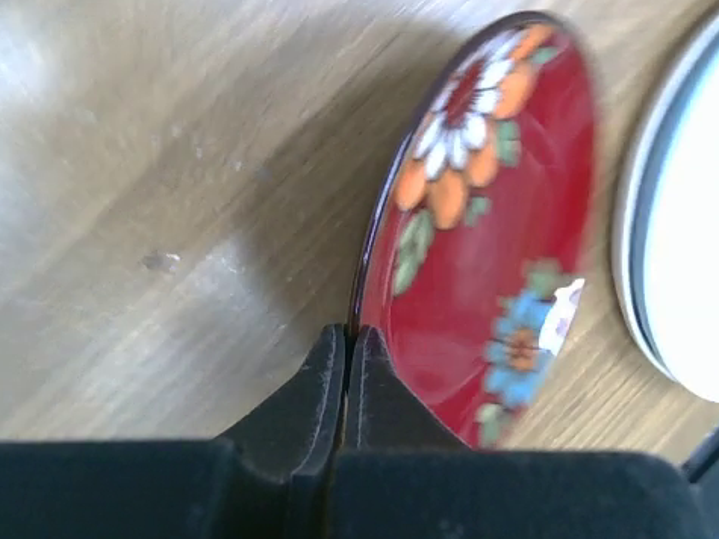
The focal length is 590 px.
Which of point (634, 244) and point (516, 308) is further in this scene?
point (634, 244)

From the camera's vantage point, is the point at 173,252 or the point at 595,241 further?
the point at 595,241

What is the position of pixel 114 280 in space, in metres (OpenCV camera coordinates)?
(-0.079, 0.004, 0.194)

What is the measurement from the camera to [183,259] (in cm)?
20.0

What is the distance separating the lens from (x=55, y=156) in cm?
17.6

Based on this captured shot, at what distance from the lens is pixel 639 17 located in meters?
0.24

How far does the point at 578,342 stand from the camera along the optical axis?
0.28 m

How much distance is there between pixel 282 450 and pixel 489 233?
145 millimetres

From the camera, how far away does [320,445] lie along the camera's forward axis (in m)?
0.08

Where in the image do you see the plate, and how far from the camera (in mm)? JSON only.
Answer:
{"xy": [497, 227], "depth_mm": 206}

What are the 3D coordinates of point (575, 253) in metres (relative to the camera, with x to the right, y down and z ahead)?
(0.088, -0.006, 0.238)

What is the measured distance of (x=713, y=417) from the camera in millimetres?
345

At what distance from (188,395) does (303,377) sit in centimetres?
12.4

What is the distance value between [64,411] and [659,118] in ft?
0.83

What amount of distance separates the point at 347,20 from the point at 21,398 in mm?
163

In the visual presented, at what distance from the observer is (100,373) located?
0.20 m

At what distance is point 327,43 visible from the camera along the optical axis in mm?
194

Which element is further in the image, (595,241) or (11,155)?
(595,241)
